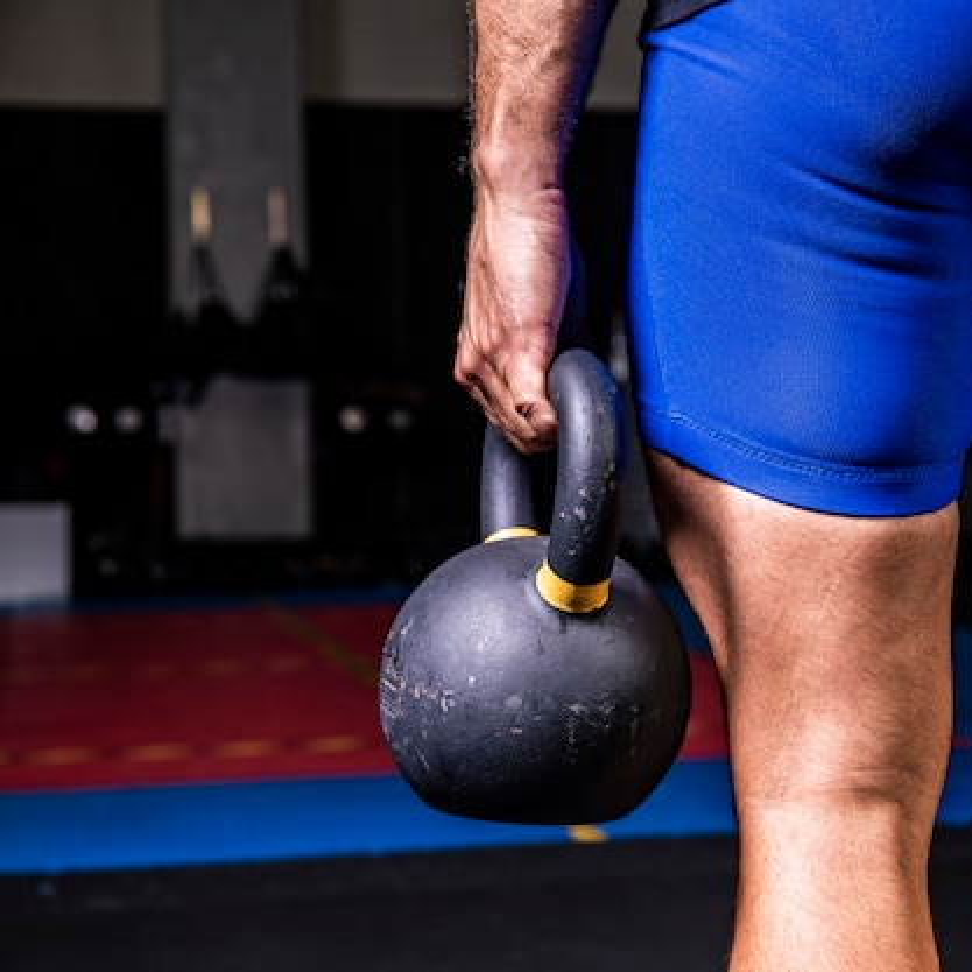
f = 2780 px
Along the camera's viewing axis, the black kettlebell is 1.51 m out.
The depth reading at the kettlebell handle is 1.48 m.
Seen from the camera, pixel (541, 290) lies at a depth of 1.53 m.
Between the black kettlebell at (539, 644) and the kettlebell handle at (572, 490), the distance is 0.09 m.
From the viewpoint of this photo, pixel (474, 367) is 1.57 m away.
